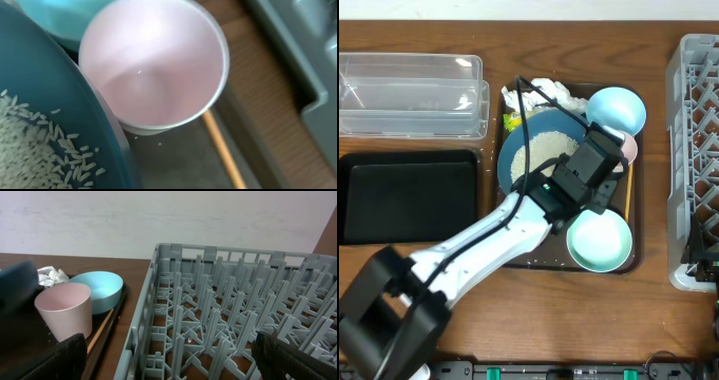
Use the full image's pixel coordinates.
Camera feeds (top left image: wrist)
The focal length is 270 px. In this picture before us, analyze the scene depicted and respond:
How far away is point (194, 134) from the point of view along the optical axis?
21.3cm

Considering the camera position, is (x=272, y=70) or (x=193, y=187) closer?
(x=193, y=187)

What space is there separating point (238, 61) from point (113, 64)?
11.5 cm

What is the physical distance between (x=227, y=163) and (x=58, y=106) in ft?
0.461

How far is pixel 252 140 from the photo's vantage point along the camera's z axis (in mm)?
218

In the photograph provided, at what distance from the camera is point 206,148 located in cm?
21.1

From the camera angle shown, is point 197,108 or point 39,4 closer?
point 197,108

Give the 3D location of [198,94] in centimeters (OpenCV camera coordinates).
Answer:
(1.5, 0.0, 14.4)

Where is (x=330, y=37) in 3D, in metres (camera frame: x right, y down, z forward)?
(0.104, -0.037, 0.185)

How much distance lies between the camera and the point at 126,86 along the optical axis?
0.685 ft

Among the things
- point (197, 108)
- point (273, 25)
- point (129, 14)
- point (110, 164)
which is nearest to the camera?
point (110, 164)

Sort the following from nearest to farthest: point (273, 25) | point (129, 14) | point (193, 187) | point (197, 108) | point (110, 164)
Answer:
point (110, 164) < point (197, 108) < point (129, 14) < point (193, 187) < point (273, 25)

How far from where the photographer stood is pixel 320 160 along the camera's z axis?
0.222 m

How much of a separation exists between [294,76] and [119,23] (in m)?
0.162

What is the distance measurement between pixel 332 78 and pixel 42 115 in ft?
0.608

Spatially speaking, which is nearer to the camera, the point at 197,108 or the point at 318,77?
the point at 197,108

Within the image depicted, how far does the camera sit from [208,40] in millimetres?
149

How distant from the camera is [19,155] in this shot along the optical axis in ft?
0.408

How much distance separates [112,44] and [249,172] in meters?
0.141

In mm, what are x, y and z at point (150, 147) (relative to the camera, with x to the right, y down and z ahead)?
(-14, 41, 205)

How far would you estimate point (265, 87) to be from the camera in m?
0.234

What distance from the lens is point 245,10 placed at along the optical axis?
0.254m
